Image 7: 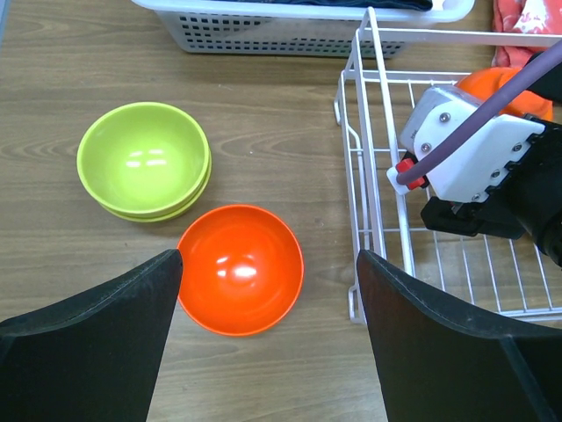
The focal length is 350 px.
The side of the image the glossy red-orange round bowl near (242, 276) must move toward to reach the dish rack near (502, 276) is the right.
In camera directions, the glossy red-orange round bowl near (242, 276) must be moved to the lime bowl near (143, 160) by 9.8 centimeters left, 11.1 centimeters up and 0.9 centimeters forward.
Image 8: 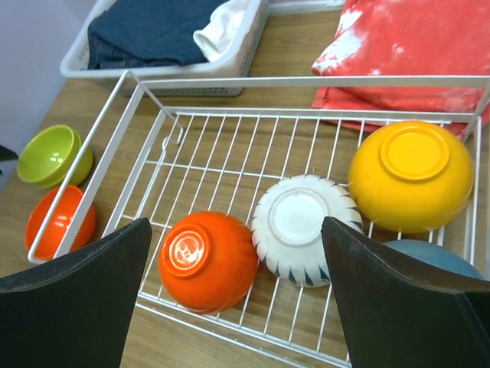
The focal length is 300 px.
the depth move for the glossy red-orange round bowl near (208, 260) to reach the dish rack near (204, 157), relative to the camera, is farther
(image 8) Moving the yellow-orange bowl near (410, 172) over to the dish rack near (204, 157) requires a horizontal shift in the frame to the left.
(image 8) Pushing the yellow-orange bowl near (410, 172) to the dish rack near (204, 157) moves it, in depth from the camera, farther
